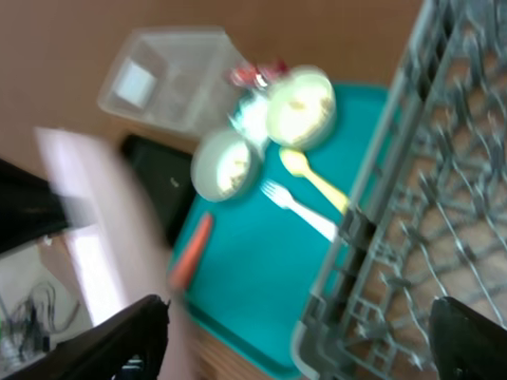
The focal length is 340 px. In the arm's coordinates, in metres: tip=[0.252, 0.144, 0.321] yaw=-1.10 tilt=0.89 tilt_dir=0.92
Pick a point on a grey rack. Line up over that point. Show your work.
Grey rack: pixel (492, 215)
Where the gripper would land: (444, 314)
Error right in the image ~ 0.061 m
Error up in the image ~ 0.097 m
Image right, in the arm's axes = (cos(yaw), sin(yaw)) = (cos(-1.10), sin(-1.10)) = (0.454, -0.891)
Image up, in the arm's axes = (-sin(yaw), cos(yaw)) = (0.891, 0.454)
Move = error right * image right + error up * image up = 0.061 * (0.454, -0.891) + 0.097 * (0.891, 0.454) = (0.114, -0.010) m
Goal = tip + move = (0.252, 0.144) + (0.114, -0.010) = (0.366, 0.134) m
Length of the move = sqrt(0.114**2 + (-0.010)**2) = 0.114 m
Already lined up (within 0.02 m)? 0.114 >= 0.02, so no
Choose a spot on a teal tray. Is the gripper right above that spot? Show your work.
Teal tray: pixel (245, 297)
Where the gripper would land: (444, 314)
Error right in the image ~ -0.270 m
Error up in the image ~ 0.022 m
Image right, in the arm's axes = (cos(yaw), sin(yaw)) = (cos(-1.10), sin(-1.10)) = (0.454, -0.891)
Image up, in the arm's axes = (-sin(yaw), cos(yaw)) = (0.891, 0.454)
Move = error right * image right + error up * image up = -0.270 * (0.454, -0.891) + 0.022 * (0.891, 0.454) = (-0.103, 0.251) m
Goal = tip + move = (0.252, 0.144) + (-0.103, 0.251) = (0.149, 0.395) m
Length of the move = sqrt((-0.103)**2 + 0.251**2) = 0.271 m
Lined up (within 0.02 m)? 0.271 >= 0.02, so no
